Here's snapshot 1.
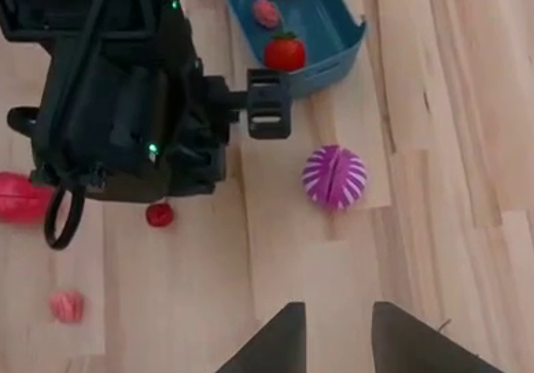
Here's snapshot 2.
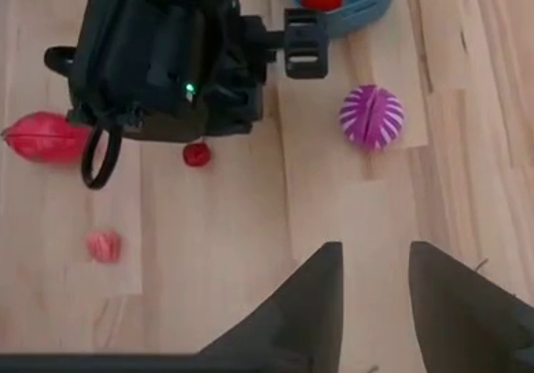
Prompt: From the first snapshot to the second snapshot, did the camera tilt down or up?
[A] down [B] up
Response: [A] down

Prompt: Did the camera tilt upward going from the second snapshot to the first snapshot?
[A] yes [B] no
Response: [A] yes

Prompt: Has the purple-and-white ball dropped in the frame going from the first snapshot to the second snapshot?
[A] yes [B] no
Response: [B] no

